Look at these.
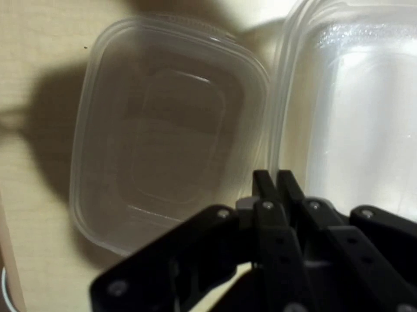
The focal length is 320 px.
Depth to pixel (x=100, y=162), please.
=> 32.8 centimeters.
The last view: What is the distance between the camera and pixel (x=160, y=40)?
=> 28.9 centimeters.
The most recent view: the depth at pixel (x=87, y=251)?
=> 36.0 centimeters.
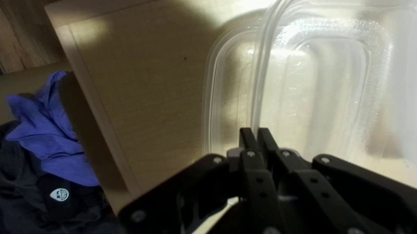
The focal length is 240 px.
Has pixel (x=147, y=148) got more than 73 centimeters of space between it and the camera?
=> No.
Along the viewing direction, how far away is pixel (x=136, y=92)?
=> 28.8 centimeters.
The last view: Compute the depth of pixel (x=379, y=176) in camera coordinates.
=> 10.8 centimeters.
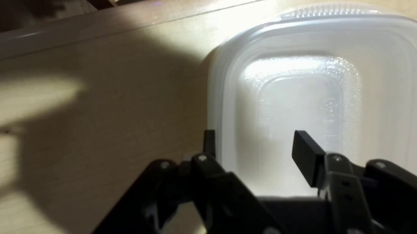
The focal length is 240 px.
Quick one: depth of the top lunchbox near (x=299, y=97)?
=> 23.9 centimeters.
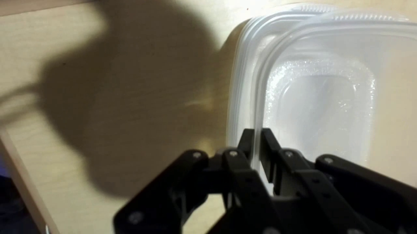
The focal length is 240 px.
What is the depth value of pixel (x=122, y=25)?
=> 29.4 centimeters.
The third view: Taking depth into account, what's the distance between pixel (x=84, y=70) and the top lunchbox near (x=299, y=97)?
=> 21.1 centimeters.
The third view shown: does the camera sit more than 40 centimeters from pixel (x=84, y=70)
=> No.
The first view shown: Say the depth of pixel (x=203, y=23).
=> 28.2 centimeters.
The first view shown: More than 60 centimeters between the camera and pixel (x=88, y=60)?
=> No.
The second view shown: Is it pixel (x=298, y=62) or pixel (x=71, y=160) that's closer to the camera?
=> Pixel (x=298, y=62).
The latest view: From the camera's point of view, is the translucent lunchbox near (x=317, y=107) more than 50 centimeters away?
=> No.
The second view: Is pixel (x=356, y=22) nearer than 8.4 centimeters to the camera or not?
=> No.
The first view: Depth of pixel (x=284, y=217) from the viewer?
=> 11.8 centimeters.
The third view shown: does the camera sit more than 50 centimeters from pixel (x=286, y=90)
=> No.
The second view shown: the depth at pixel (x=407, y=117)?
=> 24.7 centimeters.
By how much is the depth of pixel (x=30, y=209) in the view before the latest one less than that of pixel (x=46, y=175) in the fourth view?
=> 11.1 centimeters.
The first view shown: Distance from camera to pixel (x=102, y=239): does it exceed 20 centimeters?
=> Yes.
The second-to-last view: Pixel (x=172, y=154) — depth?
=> 25.1 centimeters.
